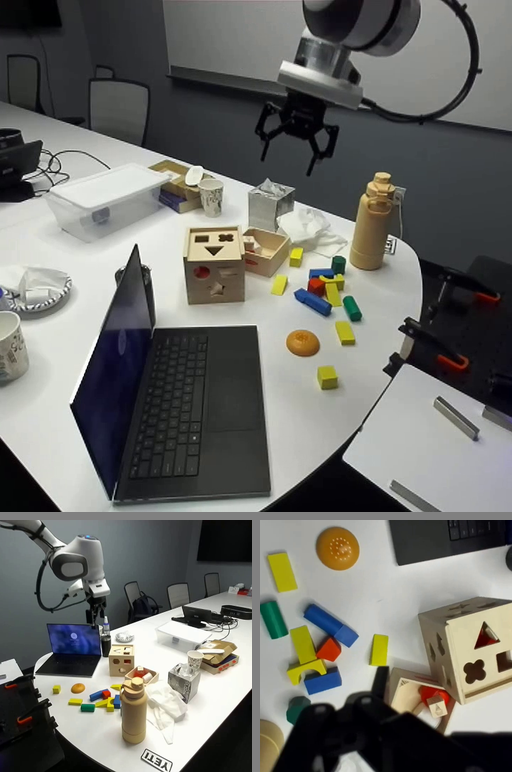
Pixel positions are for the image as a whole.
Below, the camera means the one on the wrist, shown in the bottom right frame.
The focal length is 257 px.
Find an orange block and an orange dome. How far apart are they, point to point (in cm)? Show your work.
Orange block: pixel (329, 649), depth ~ 45.5 cm
Orange dome: pixel (337, 548), depth ~ 42.2 cm
Offset across the image ~ 16.9 cm
Depth offset = 45.5 - 42.2 = 3.3 cm
Straight-line distance = sqrt(offset across the image**2 + depth offset**2) = sqrt(16.9**2 + 3.3**2) = 17.2 cm
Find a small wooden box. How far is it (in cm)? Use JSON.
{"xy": [490, 654], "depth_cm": 44.4}
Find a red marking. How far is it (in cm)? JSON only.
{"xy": [425, 678], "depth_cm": 52.2}
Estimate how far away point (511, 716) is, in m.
0.65
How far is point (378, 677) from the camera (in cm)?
14.1
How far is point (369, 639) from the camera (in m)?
0.50
